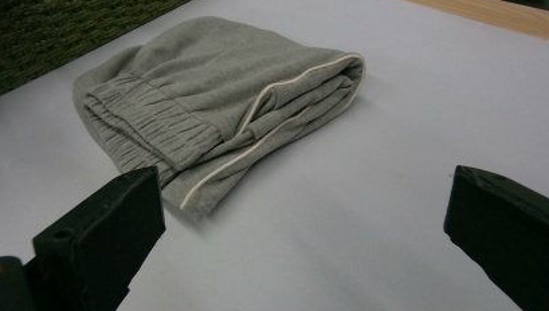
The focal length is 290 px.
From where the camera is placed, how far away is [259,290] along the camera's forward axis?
0.18m

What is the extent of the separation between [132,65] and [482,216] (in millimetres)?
321

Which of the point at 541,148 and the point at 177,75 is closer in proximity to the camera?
the point at 541,148

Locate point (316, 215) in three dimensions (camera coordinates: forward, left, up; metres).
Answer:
(0.201, -0.029, -0.041)

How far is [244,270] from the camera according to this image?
0.18 m

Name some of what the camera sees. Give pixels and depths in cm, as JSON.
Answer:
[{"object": "garment", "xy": [214, 101], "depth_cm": 24.6}]

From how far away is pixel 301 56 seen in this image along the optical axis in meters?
0.27

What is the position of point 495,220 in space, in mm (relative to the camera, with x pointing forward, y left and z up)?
(73, -56, -16)

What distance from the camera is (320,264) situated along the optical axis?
0.18 meters

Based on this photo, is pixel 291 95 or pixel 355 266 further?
pixel 291 95

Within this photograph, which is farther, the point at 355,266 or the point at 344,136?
the point at 344,136

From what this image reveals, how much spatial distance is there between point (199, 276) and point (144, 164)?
0.315ft

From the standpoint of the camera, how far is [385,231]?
187 millimetres

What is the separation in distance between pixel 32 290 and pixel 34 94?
38.1 centimetres

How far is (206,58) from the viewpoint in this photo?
306 mm

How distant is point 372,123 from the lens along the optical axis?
24.3cm

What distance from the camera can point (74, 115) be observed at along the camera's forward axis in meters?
0.30

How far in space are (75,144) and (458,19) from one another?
16.43 inches
